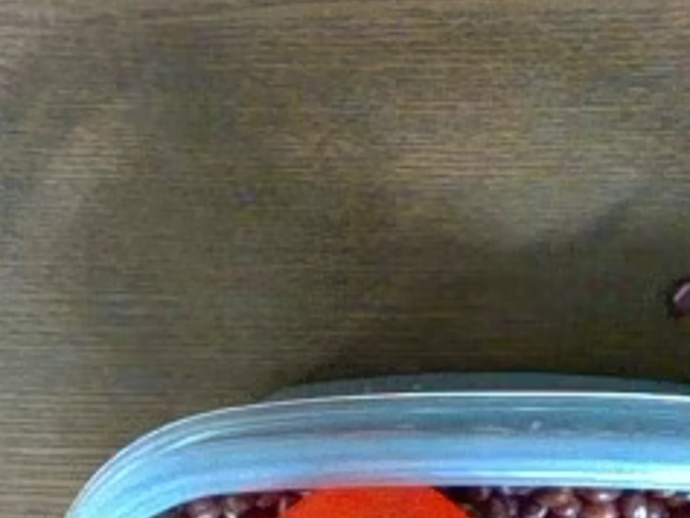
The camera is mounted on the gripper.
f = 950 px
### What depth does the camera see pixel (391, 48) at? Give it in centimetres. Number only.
19.5

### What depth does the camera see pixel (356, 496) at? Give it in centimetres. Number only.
15.2

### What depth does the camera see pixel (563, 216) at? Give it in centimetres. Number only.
20.0

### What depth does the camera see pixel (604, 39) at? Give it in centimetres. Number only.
19.0

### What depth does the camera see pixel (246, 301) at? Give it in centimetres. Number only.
21.2

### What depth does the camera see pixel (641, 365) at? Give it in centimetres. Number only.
20.6

